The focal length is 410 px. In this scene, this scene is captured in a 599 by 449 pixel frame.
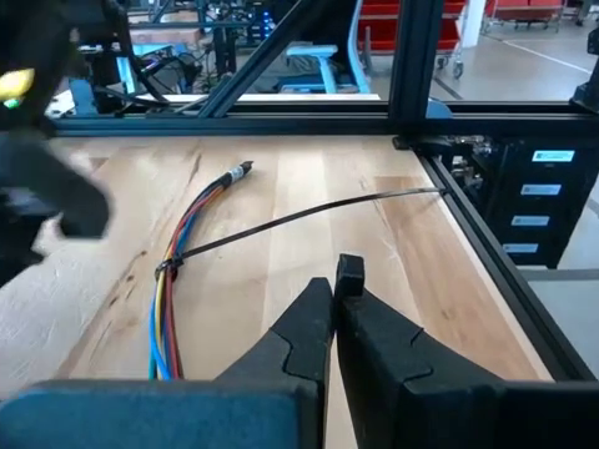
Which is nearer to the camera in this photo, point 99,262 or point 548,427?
point 548,427

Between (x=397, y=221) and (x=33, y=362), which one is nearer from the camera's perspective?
(x=33, y=362)

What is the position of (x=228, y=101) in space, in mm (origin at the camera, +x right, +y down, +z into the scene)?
(-81, -140, 460)

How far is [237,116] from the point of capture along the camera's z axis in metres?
0.47

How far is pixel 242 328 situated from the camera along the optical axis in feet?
0.71

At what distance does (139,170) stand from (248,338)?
0.25 m

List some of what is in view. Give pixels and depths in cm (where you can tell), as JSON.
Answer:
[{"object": "cables", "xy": [167, 299]}, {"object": "ziptie", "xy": [298, 215], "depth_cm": 31.6}]

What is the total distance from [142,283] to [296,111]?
1.057 ft

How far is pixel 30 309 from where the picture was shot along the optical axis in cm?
22.6

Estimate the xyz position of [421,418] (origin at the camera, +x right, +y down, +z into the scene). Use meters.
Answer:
(0.016, 0.025, 0.052)

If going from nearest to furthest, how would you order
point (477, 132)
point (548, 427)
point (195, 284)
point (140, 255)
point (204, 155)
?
1. point (548, 427)
2. point (195, 284)
3. point (140, 255)
4. point (204, 155)
5. point (477, 132)

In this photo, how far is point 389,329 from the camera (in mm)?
75

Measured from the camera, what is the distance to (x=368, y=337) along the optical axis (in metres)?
0.07

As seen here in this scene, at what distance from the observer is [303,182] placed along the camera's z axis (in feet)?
1.21

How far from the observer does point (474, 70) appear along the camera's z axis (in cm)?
377.4

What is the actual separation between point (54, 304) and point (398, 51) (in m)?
0.39

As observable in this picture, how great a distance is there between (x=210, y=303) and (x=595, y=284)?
5.965 ft

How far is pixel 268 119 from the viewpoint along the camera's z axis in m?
0.47
